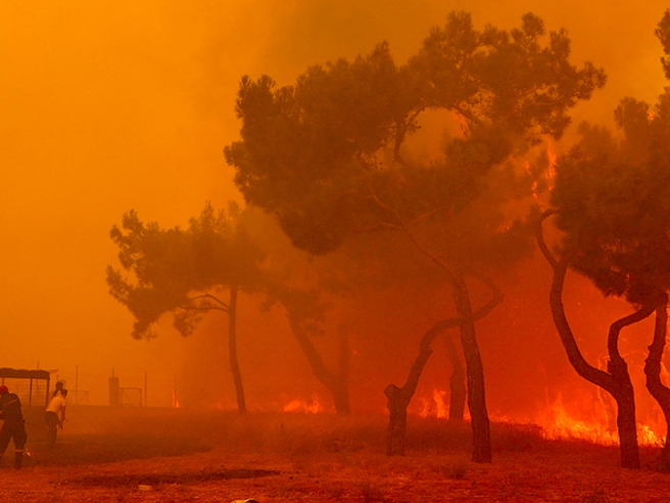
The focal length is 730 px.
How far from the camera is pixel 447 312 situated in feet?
122

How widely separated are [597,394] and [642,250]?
2442 centimetres

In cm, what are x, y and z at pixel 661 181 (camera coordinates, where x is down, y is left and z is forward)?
(-159, -741, 1622)

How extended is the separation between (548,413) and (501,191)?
15.2 metres

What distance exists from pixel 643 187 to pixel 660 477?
633 centimetres

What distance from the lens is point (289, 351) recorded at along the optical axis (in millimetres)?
50733

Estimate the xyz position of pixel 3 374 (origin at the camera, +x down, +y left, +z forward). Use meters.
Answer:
(4.63, 12.47, 28.55)

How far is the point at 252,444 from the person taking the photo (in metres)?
27.4

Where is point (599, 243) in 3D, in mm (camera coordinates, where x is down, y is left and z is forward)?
(-181, -6237, 16988)

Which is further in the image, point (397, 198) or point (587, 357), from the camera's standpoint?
point (587, 357)

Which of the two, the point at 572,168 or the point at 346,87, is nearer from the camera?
the point at 572,168

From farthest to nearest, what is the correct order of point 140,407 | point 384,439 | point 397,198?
1. point 140,407
2. point 384,439
3. point 397,198

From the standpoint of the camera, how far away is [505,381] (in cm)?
3986

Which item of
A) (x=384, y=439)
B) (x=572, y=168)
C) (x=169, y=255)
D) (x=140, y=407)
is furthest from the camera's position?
(x=140, y=407)

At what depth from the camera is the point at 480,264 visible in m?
26.9

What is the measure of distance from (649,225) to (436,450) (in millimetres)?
10445

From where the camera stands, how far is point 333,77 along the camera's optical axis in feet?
69.0

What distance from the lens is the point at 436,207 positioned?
21155 mm

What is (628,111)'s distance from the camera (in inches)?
835

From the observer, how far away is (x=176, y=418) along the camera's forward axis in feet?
127

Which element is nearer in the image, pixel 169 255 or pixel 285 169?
pixel 285 169

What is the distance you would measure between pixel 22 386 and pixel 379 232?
189 ft

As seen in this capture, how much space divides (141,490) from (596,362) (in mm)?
31139
